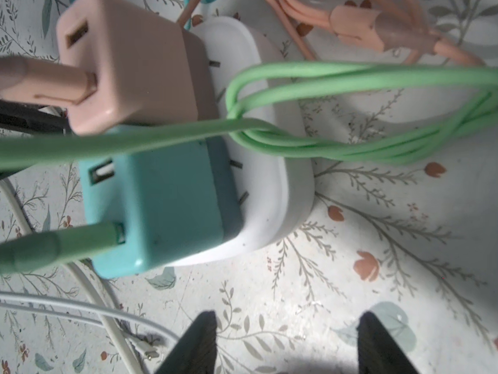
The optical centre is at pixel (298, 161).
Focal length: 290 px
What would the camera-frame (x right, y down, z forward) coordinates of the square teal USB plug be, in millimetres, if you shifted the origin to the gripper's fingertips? (-36, -42, -6)
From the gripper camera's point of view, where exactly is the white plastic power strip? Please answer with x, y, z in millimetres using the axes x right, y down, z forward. (-5, 7, 113)
